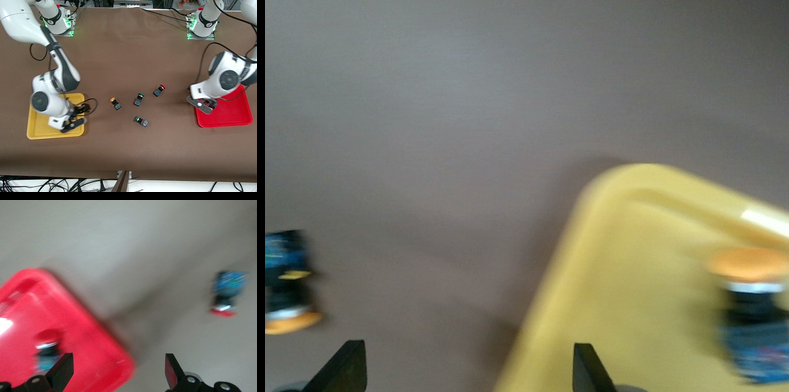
how much up/down does the arm need to go, in the tool frame, to face the yellow button at <752, 302> straight on
Answer in m. Up by 0.005 m.
So is the yellow button at <752, 302> left of the fingers, or right of them? Right.
How far is it, along the gripper's heading, from the fingertips to the yellow button at <752, 302>? Answer in m. Around 0.048 m.
